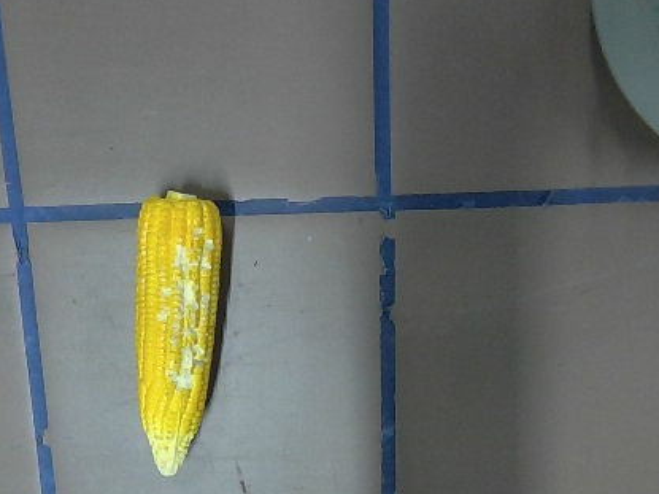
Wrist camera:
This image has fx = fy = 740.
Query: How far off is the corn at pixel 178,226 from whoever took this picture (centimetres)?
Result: about 43.0 cm
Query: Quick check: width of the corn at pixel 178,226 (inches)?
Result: about 1.8 in
